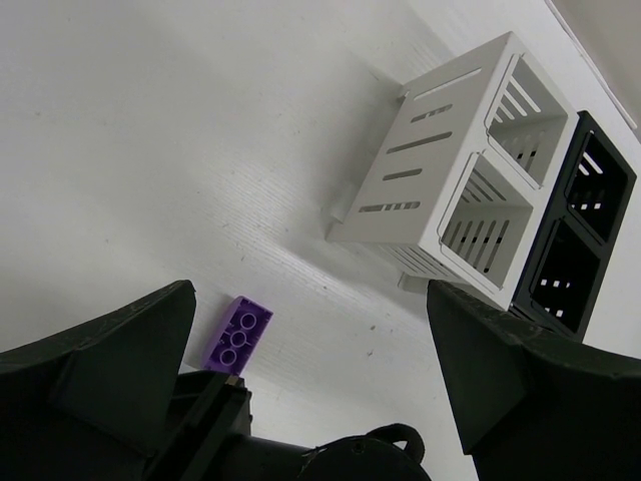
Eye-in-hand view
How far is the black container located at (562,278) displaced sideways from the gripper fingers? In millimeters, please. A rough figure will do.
Roughly 240 millimeters to the right.

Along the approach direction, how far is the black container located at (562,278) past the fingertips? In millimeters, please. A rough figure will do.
Approx. 133 millimeters.

